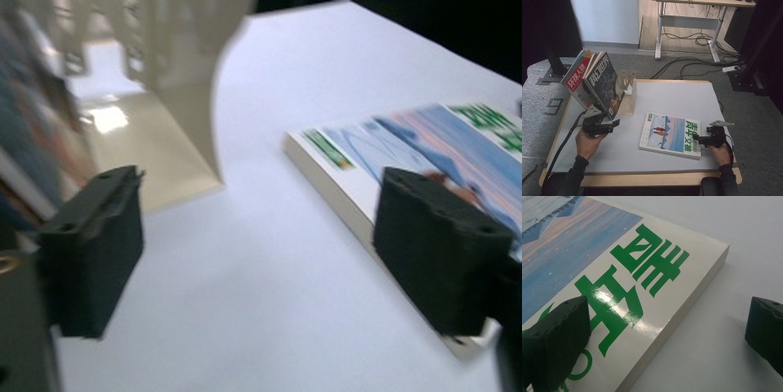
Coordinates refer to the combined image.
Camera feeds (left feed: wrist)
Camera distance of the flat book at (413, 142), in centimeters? Looks like 31.3 centimeters.
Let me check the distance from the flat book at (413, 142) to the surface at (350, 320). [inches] About 7.1 inches, straight-line.
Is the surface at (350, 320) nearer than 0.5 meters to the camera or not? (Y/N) Y.
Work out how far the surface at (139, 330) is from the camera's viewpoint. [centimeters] 17.6 centimeters or so.
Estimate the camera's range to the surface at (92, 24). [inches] I'd estimate 10.3 inches.
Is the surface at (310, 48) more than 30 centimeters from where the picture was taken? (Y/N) Y.
